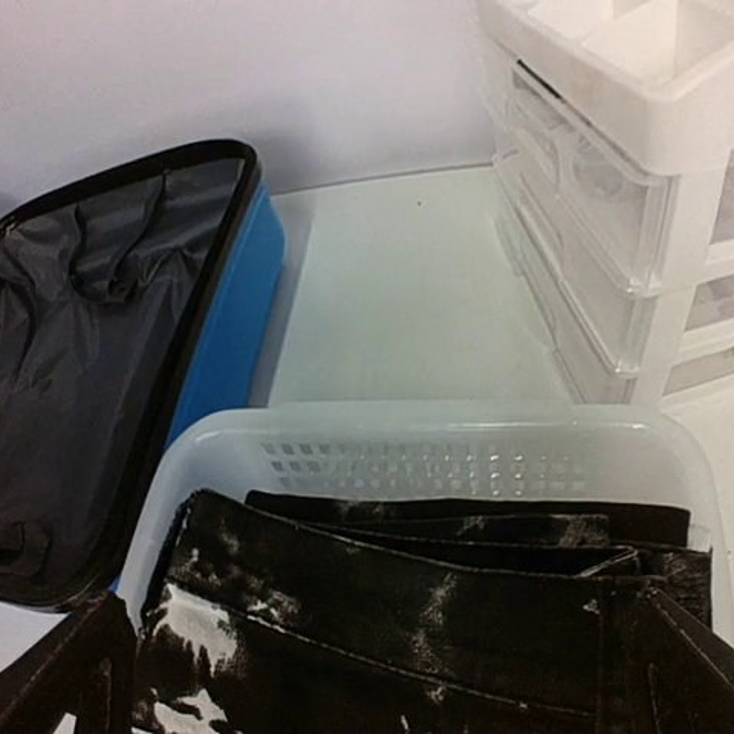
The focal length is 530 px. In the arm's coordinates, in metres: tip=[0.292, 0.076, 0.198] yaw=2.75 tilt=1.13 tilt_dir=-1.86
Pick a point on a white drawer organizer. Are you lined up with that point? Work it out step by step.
White drawer organizer: pixel (696, 159)
Going straight down, the gripper lands at: (472, 685)
Gap right in the picture: about 0.117 m
Gap up in the picture: about 0.142 m
Picture right, in the arm's axes = (cos(yaw), sin(yaw)) = (cos(2.75), sin(2.75)) = (-0.924, 0.382)
Picture up, in the arm's axes = (-sin(yaw), cos(yaw)) = (-0.382, -0.924)
Move = gap right * picture right + gap up * picture up = 0.117 * (-0.924, 0.382) + 0.142 * (-0.382, -0.924) = (-0.162, -0.087) m
New position = tip + move = (0.292, 0.076) + (-0.162, -0.087) = (0.130, -0.011) m
Distance to move = sqrt((-0.162)^2 + (-0.087)^2) = 0.184 m
Lined up (within 0.02 m)? 0.184 >= 0.02, so no
